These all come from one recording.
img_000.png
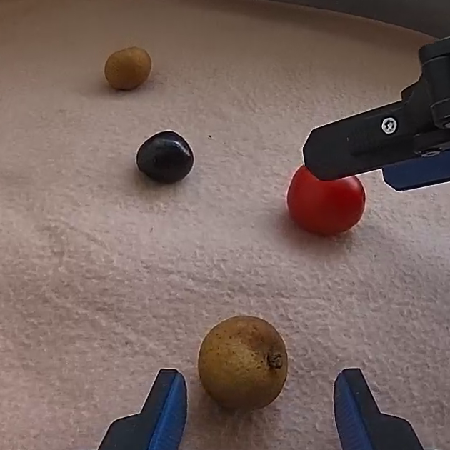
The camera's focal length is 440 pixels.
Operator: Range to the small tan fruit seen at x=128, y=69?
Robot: about 216 mm
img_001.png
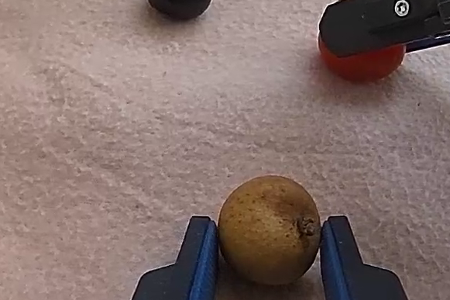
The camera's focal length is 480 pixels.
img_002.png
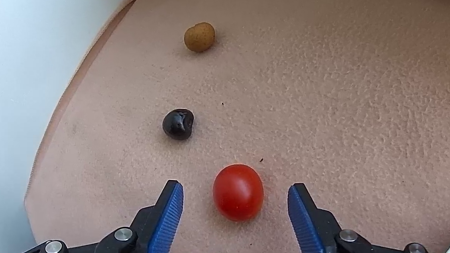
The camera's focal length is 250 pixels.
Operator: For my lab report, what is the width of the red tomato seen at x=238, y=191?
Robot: about 30 mm
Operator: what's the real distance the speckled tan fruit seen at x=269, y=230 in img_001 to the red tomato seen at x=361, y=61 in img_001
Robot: about 79 mm
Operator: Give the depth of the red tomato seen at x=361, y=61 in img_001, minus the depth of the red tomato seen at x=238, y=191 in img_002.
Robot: 33 mm
